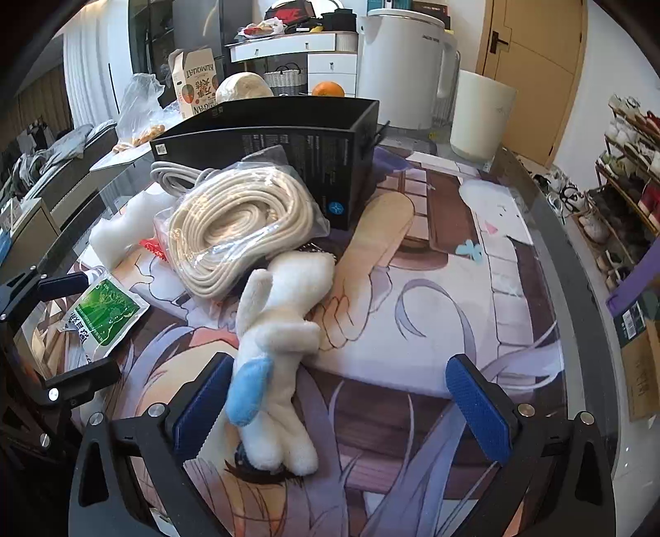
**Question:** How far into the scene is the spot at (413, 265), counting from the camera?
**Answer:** 6.4 in.

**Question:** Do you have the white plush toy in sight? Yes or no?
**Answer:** Yes.

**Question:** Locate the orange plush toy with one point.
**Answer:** No orange plush toy in this image.

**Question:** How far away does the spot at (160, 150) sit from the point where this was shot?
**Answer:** 5.8 in.

